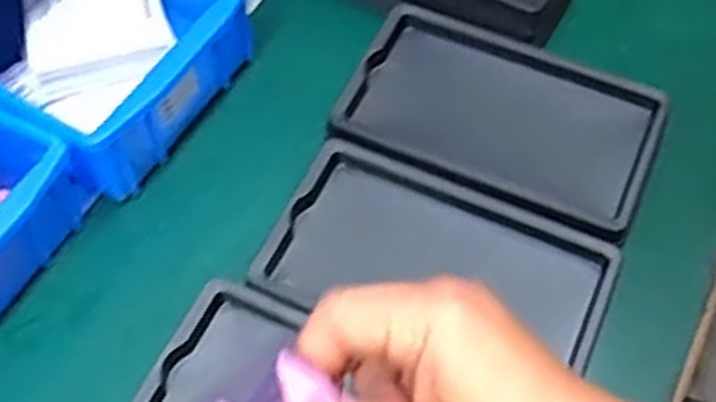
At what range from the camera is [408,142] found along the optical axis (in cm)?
46.5

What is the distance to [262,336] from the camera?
1.446ft

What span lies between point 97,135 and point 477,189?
0.600 feet

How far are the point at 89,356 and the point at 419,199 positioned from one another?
0.17 meters

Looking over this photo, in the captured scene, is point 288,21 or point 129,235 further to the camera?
point 288,21

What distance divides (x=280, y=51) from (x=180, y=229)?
0.12 metres

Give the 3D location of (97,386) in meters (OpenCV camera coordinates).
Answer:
(-0.118, 0.084, 0.424)

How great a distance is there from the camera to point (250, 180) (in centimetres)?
48.1

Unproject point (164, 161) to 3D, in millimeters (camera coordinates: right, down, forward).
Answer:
(-100, -21, 480)

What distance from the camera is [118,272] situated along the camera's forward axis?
452 mm

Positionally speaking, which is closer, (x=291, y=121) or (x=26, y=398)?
(x=26, y=398)

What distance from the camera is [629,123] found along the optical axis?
478 mm

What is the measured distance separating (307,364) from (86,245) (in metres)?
0.18

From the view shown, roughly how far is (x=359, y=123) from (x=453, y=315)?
193mm

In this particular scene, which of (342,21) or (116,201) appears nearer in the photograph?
(116,201)

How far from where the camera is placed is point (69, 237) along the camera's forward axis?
45.4 cm

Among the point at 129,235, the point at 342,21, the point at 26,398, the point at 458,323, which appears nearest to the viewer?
the point at 458,323

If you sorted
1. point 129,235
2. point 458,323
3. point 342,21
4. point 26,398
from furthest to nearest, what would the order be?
point 342,21 > point 129,235 > point 26,398 > point 458,323

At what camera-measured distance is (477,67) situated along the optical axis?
1.615 feet

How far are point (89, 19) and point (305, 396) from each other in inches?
10.56

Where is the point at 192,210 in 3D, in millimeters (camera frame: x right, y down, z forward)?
(-84, 5, 473)

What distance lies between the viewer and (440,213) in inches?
18.37

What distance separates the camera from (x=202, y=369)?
431 millimetres
